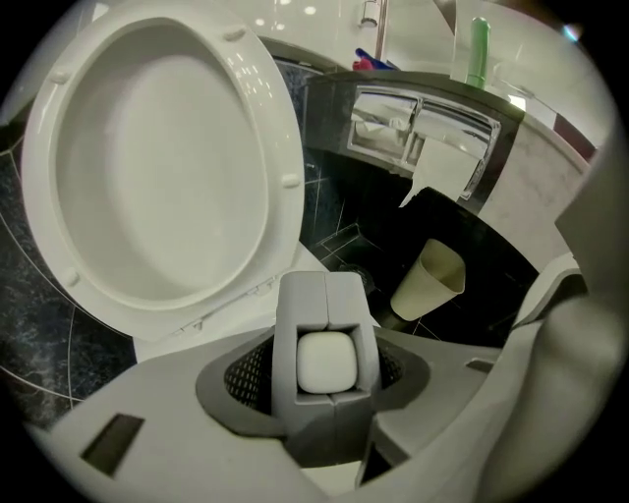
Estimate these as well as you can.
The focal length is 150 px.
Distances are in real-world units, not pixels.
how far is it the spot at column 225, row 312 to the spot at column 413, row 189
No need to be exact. 0.42 m or so.
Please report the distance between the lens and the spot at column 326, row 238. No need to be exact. That's 0.94 m.
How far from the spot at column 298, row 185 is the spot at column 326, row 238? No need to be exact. approx 0.75 m
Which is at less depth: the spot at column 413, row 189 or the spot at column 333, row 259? Closer: the spot at column 413, row 189
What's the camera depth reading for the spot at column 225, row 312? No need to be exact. Estimated at 0.22 m.
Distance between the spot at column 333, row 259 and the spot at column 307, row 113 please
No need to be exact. approx 0.71 m
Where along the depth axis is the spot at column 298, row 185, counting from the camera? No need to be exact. 0.20 m from the camera.
